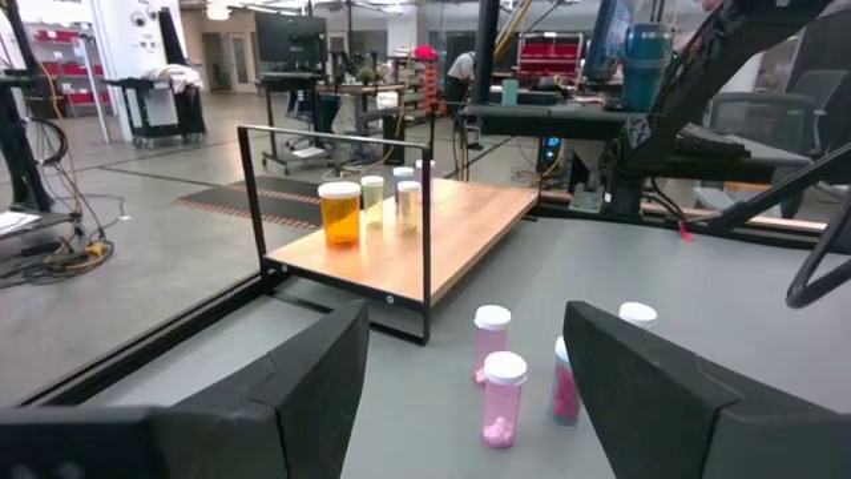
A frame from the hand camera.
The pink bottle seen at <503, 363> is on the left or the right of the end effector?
right
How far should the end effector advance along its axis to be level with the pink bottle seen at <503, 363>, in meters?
approximately 0.135 m
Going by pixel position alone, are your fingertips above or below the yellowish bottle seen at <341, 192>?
below
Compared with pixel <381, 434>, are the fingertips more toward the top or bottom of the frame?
top
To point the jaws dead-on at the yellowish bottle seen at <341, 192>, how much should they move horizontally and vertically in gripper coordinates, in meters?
left by 0.109 m, down by 0.053 m
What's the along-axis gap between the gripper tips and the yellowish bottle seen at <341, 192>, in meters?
approximately 0.369 m
